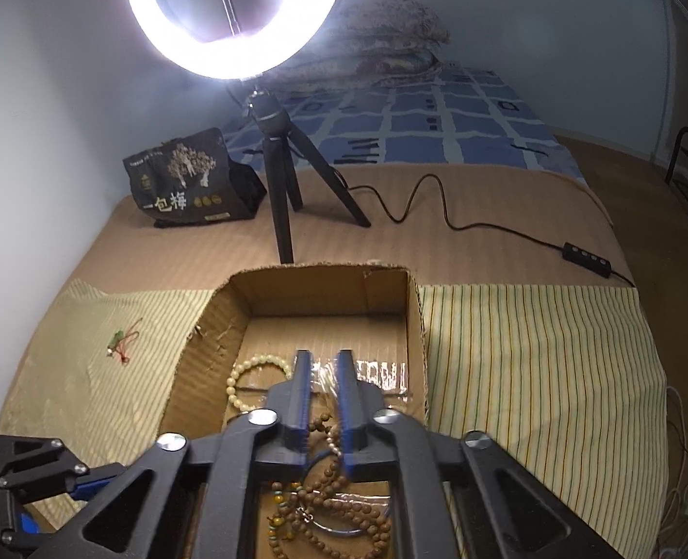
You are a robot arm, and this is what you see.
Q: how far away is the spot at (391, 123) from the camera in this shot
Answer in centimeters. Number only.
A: 60.6
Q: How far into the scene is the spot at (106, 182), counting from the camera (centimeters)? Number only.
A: 51.7
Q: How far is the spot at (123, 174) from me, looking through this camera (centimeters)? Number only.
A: 56.3
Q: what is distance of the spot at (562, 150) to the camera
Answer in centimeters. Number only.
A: 43.9
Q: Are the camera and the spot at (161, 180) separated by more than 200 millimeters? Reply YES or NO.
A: YES.
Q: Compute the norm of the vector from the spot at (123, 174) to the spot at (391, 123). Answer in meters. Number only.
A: 0.662
